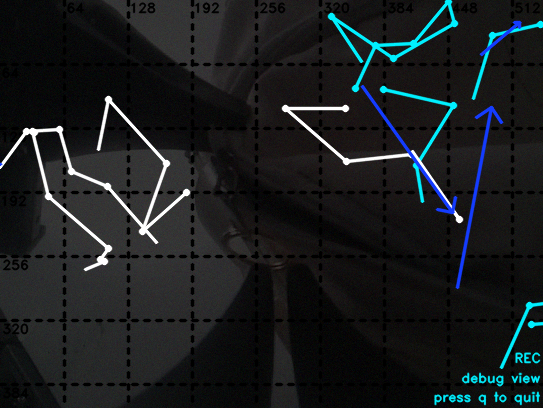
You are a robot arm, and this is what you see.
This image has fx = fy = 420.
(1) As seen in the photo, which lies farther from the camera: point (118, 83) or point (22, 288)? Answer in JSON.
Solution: {"estimate": "point (22, 288)"}
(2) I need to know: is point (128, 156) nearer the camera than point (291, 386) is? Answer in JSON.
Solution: {"estimate": false}
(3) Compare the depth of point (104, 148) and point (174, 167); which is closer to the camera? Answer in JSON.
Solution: {"estimate": "point (104, 148)"}
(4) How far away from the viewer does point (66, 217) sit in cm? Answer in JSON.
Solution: {"estimate_cm": 55.1}
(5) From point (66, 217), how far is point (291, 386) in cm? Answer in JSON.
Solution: {"estimate_cm": 39.8}
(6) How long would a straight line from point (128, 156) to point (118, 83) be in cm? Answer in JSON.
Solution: {"estimate_cm": 43.9}
